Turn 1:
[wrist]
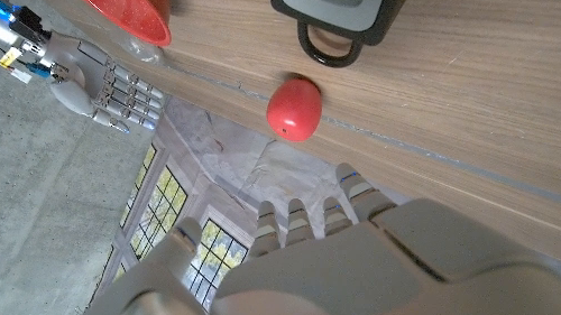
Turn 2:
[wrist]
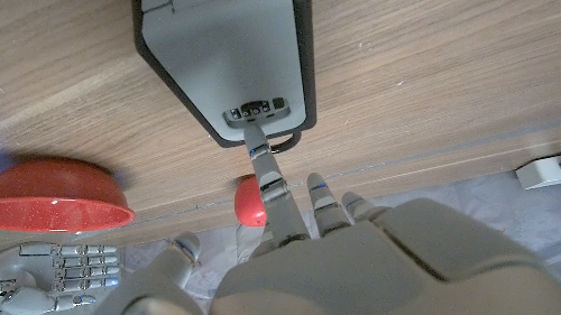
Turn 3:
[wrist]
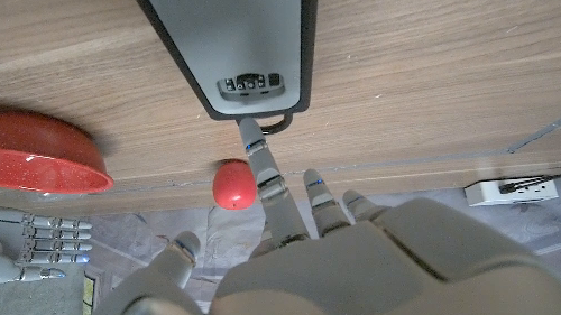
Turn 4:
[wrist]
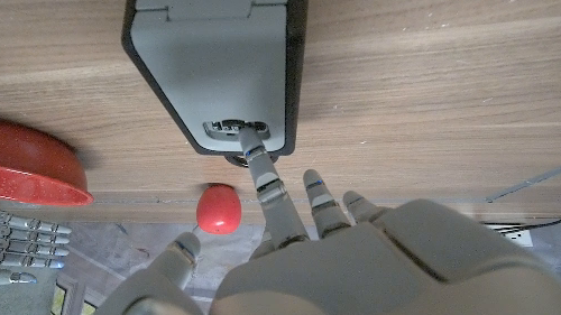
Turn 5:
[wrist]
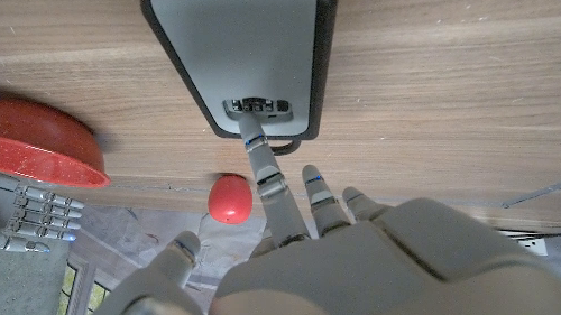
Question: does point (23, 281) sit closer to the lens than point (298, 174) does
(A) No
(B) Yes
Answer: (A)

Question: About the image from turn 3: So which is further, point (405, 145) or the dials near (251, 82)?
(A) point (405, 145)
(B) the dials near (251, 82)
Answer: (A)

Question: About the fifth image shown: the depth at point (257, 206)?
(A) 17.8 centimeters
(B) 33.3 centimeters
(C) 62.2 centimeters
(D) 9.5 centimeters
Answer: (C)

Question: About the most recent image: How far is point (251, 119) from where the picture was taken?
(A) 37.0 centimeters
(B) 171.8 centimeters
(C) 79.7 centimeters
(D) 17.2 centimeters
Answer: (D)

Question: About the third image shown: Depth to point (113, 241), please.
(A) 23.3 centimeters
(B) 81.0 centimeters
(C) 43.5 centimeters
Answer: (B)

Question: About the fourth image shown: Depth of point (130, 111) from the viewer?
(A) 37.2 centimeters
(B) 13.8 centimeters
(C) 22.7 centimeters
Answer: (C)

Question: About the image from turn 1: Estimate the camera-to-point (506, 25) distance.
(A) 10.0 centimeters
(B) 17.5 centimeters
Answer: (B)

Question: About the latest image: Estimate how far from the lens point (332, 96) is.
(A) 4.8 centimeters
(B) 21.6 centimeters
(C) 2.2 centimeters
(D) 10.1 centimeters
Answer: (B)

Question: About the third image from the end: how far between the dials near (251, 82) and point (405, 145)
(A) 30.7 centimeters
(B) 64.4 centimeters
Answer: (A)

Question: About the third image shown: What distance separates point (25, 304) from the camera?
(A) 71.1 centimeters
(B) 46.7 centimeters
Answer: (A)

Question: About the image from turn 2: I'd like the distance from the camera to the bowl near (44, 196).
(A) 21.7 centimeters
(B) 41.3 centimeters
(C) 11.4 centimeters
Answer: (A)

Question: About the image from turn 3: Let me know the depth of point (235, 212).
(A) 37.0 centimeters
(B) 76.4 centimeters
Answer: (B)

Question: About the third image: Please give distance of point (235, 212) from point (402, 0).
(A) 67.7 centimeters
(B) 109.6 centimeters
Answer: (A)

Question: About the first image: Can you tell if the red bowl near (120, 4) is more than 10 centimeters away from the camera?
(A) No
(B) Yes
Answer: (B)

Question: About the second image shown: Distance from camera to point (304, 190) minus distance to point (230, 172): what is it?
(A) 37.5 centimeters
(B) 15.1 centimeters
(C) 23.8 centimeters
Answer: (B)

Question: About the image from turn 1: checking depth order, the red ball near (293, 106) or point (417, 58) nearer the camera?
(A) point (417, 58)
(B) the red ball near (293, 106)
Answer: (A)

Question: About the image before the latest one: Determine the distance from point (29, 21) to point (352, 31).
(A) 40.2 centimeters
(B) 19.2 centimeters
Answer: (B)

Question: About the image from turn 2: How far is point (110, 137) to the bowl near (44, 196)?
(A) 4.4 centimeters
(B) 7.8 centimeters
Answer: (B)

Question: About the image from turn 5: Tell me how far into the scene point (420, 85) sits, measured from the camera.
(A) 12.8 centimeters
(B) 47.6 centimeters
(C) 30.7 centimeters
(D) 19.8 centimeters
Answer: (D)

